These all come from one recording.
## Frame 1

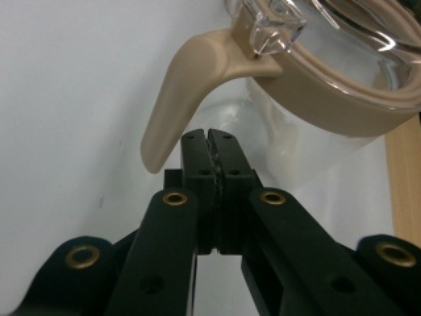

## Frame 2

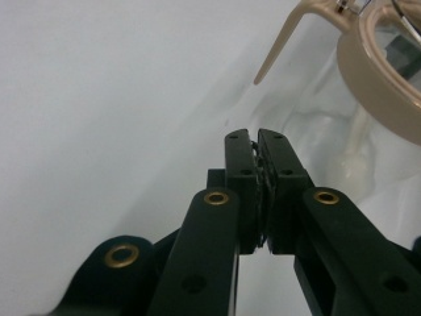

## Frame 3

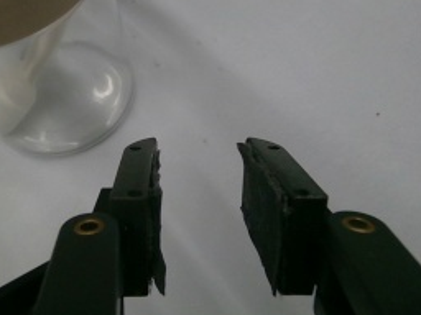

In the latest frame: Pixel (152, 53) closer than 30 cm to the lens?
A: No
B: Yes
B
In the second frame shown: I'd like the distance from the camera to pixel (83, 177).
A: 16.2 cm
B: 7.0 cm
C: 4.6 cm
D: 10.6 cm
A
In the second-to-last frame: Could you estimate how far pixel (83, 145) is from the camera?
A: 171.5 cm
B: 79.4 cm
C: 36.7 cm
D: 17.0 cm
D
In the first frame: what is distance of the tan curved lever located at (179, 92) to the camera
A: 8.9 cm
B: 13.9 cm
A
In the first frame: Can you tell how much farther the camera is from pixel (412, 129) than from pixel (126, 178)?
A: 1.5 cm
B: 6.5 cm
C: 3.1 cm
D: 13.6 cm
D
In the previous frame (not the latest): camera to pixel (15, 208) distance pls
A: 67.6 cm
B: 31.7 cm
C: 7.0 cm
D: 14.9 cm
D
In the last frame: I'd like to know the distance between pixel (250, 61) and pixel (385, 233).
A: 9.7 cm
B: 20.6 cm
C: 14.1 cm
C
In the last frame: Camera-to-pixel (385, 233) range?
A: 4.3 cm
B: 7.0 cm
B
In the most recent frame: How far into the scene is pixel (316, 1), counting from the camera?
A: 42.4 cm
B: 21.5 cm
B
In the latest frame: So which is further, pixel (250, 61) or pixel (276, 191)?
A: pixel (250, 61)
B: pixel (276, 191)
A
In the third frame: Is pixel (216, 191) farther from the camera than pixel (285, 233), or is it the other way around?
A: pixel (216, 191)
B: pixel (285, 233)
A
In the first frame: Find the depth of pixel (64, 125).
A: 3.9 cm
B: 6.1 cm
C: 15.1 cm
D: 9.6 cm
C
